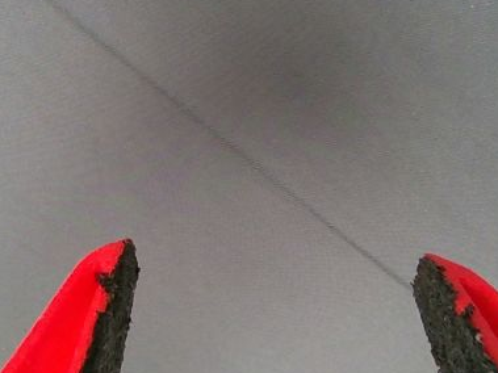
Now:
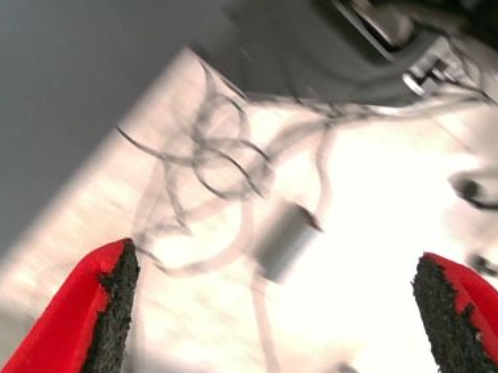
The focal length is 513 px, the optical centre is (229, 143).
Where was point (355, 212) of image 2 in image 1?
hidden
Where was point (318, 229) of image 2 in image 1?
hidden
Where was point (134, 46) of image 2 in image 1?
out of view
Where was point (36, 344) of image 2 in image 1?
on the gripper
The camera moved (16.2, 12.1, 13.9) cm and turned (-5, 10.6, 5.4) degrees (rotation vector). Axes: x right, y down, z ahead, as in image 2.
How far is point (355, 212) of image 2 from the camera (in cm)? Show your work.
In image 1: hidden, so can't triangulate
Estimated depth: about 154.8 cm
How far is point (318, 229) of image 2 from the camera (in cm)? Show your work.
In image 1: hidden, so can't triangulate
Estimated depth: about 152.1 cm
